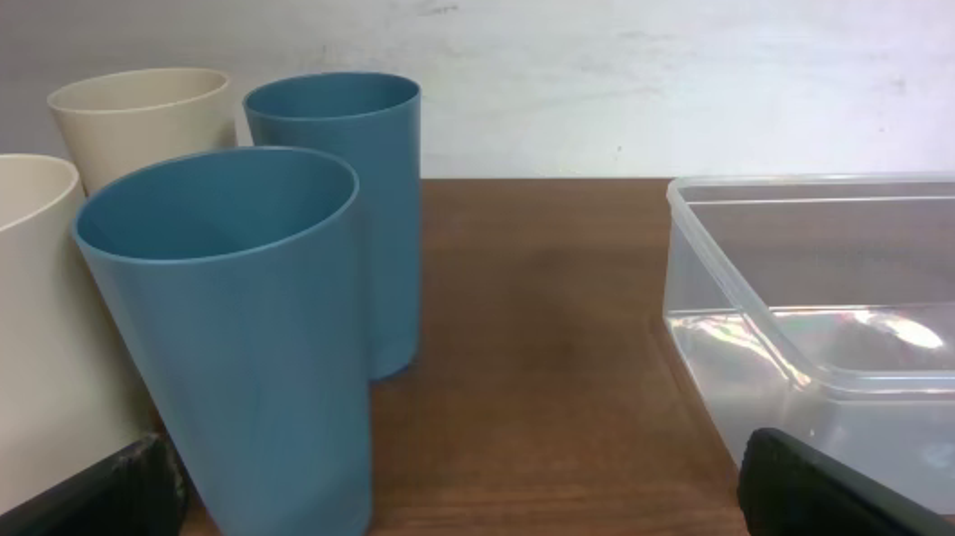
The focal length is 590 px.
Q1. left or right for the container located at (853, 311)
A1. Right

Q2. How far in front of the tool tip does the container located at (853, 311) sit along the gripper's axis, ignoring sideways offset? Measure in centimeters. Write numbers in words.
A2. Twenty-eight centimetres

